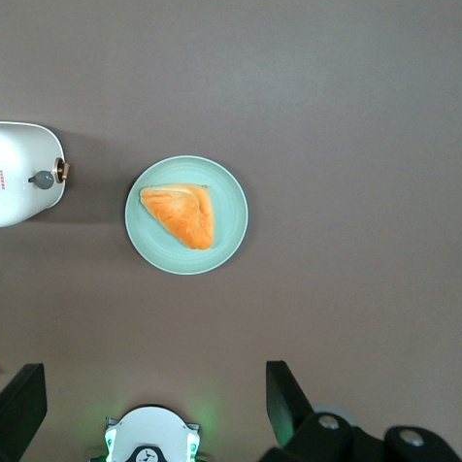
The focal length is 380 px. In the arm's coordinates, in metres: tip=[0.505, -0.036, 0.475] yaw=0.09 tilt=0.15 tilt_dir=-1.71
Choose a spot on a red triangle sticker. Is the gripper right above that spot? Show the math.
Red triangle sticker: pixel (4, 179)
Going straight down, the gripper lands at: (186, 185)
Error right in the image ≈ -0.218 m
Error up in the image ≈ 0.034 m
Image right, in the arm's axes = (cos(yaw), sin(yaw)) = (cos(0.09), sin(0.09)) = (0.996, 0.090)
Image up, in the arm's axes = (-sin(yaw), cos(yaw)) = (-0.090, 0.996)
Move = error right × image right + error up × image up = -0.218 × (0.996, 0.090) + 0.034 × (-0.090, 0.996) = (-0.220, 0.014) m
Target = tip + move = (0.505, -0.036) + (-0.220, 0.014) = (0.285, -0.022) m
Length of the move = √((-0.220)² + 0.014²) = 0.220 m
Lined up (within 0.02 m)? 0.220 ≥ 0.02, so no
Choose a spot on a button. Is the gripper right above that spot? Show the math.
Button: pixel (44, 179)
Going straight down, the gripper lands at: (186, 185)
Error right in the image ≈ -0.177 m
Error up in the image ≈ 0.030 m
Image right, in the arm's axes = (cos(yaw), sin(yaw)) = (cos(0.09), sin(0.09)) = (0.996, 0.090)
Image up, in the arm's axes = (-sin(yaw), cos(yaw)) = (-0.090, 0.996)
Move = error right × image right + error up × image up = -0.177 × (0.996, 0.090) + 0.030 × (-0.090, 0.996) = (-0.179, 0.014) m
Target = tip + move = (0.505, -0.036) + (-0.179, 0.014) = (0.326, -0.022) m
Length of the move = √((-0.179)² + 0.014²) = 0.180 m
Lined up (within 0.02 m)? 0.180 ≥ 0.02, so no
